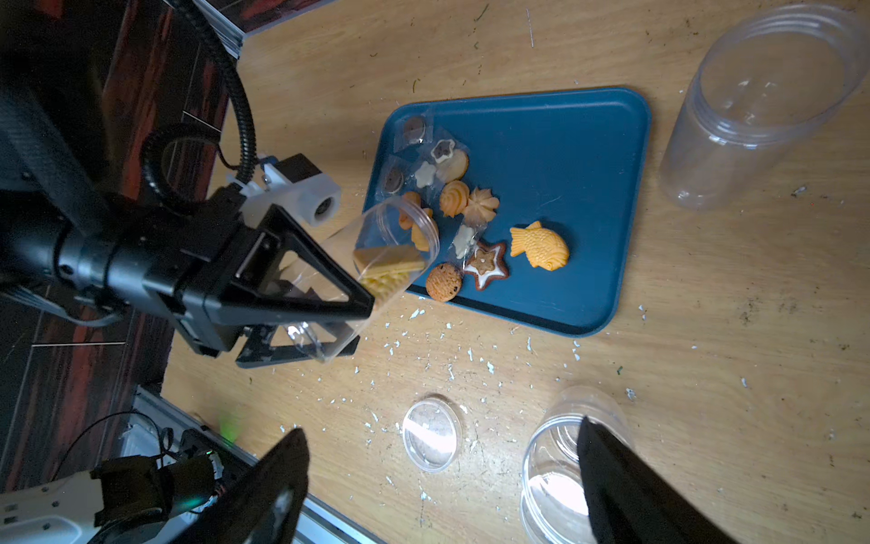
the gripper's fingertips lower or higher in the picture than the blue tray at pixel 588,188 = lower
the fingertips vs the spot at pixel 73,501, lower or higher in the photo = higher
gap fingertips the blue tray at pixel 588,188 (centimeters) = 27.0
